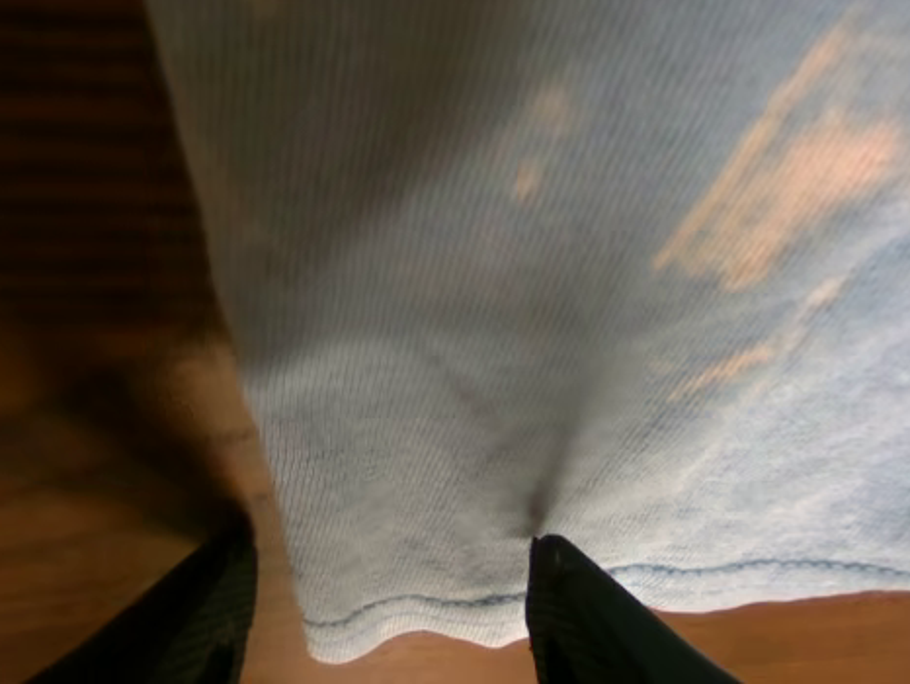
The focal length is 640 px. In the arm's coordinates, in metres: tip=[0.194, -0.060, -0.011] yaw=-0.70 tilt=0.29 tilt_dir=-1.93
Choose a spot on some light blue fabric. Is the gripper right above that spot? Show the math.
Light blue fabric: at (612, 212)
Where the gripper would land: (386, 532)
Offset right in the picture ≈ 0.022 m
Offset up in the picture ≈ 0.056 m
Picture right, in the arm's axes = (cos(yaw), sin(yaw)) = (cos(-0.70), sin(-0.70)) = (0.765, -0.644)
Picture up, in the arm's axes = (-sin(yaw), cos(yaw)) = (0.644, 0.765)
Move = offset right × picture right + offset up × picture up = 0.022 × (0.765, -0.644) + 0.056 × (0.644, 0.765) = (0.053, 0.029) m
Goal = tip + move = (0.194, -0.060) + (0.053, 0.029) = (0.247, -0.031) m
Distance to move = √(0.053² + 0.029²) = 0.060 m
Lined up (within 0.02 m)? 0.060 ≥ 0.02, so no
